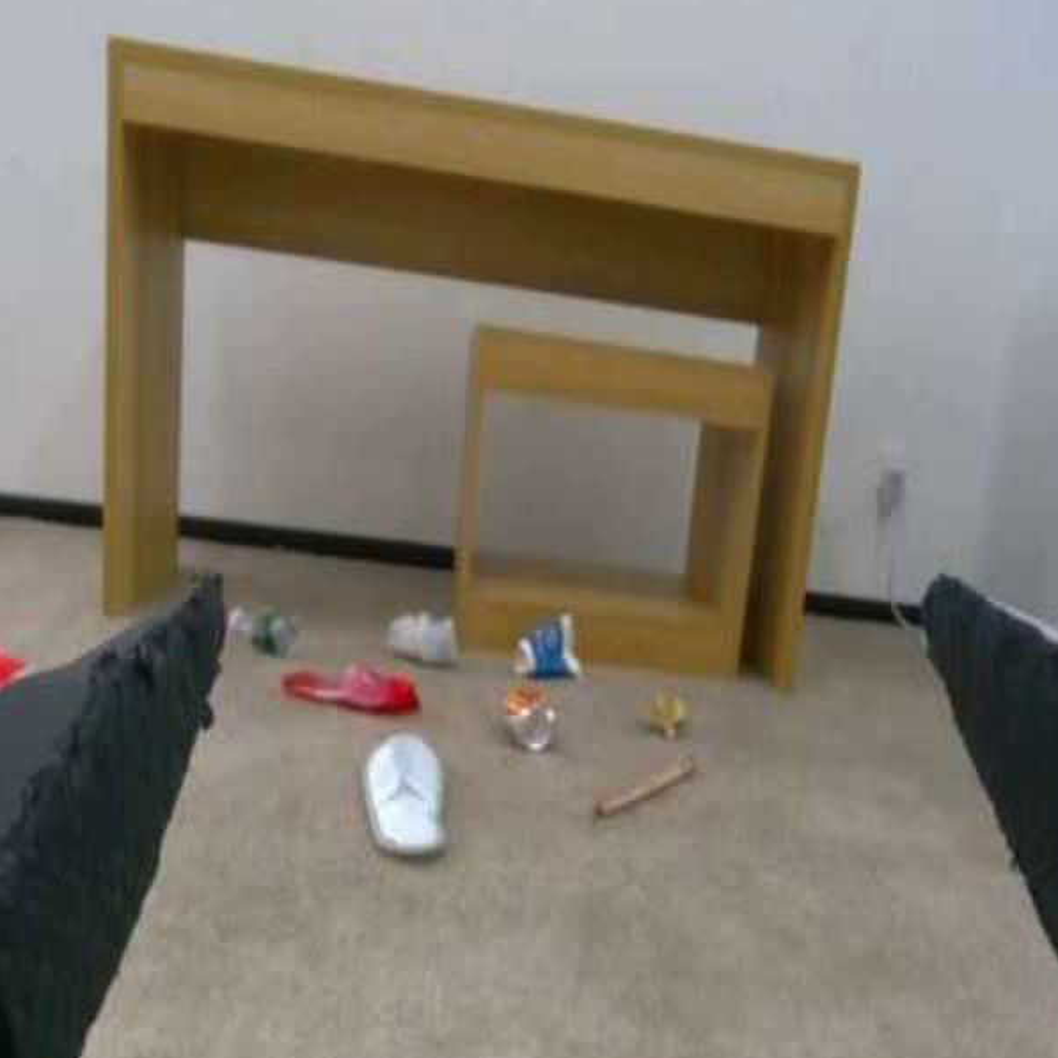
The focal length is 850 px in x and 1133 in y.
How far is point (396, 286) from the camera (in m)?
2.164
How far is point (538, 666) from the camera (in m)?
1.593
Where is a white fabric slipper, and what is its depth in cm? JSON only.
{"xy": [403, 773], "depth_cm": 110.9}
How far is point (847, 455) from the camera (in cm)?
231.1
